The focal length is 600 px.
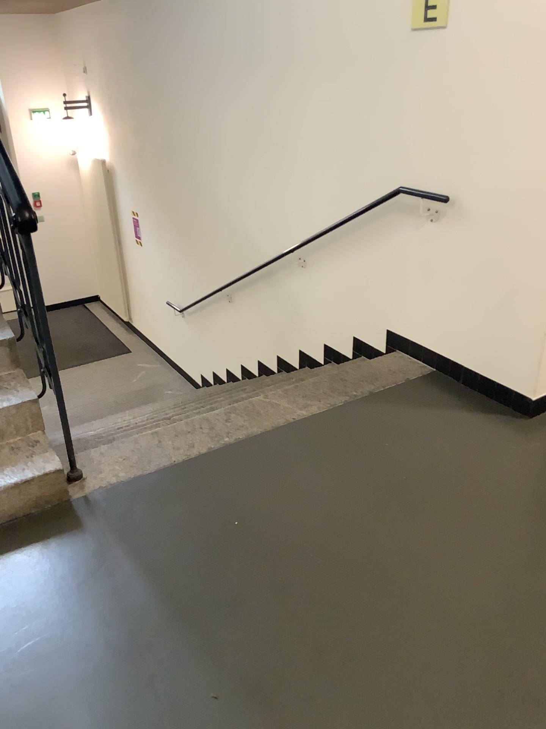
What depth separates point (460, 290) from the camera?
289 centimetres

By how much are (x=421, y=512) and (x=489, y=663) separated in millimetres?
611

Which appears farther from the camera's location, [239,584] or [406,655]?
[239,584]

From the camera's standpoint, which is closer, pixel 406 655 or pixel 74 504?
pixel 406 655

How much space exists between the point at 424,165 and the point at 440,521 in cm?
169

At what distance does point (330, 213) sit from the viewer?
11.8 feet

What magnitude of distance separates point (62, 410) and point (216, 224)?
2.84m

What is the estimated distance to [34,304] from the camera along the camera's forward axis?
8.51 feet

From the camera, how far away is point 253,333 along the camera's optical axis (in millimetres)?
4832

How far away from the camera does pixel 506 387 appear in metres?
2.82

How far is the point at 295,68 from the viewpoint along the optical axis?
3555 mm

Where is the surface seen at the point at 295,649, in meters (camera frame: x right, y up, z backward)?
(0.07, -0.81, -1.68)

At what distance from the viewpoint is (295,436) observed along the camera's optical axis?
2.67m

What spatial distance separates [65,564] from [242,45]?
344 centimetres

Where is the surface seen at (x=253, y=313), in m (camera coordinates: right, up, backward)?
(-0.15, 0.34, -4.75)

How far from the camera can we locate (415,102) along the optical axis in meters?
2.84

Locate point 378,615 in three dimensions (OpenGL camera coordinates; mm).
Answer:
(313, -759, -1773)

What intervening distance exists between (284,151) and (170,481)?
2.37 m

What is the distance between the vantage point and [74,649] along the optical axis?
1.69m

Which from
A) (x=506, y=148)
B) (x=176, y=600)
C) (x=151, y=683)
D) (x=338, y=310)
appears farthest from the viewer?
(x=338, y=310)

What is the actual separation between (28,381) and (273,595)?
1372 mm

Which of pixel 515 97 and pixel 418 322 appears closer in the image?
pixel 515 97

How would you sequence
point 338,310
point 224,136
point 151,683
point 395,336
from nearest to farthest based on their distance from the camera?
point 151,683 → point 395,336 → point 338,310 → point 224,136
